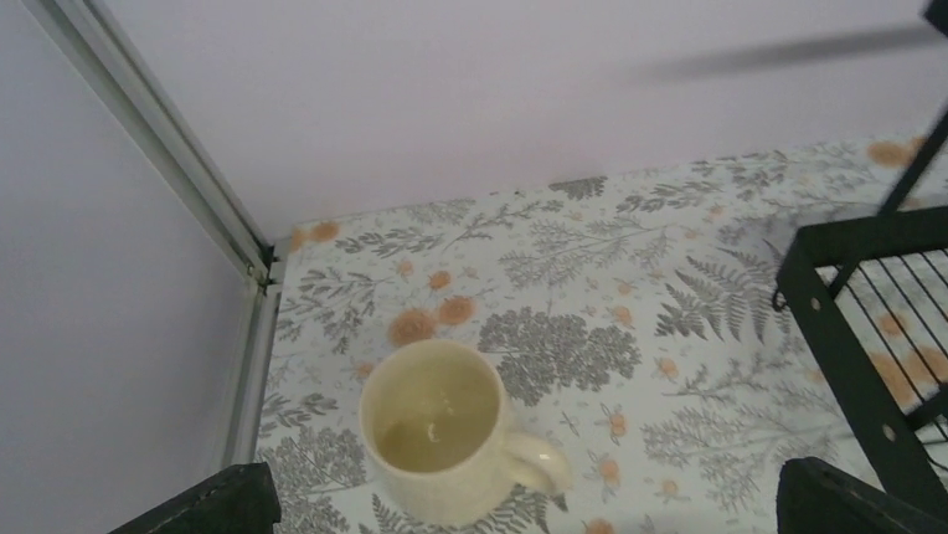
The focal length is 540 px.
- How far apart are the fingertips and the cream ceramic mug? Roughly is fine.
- around 308 mm
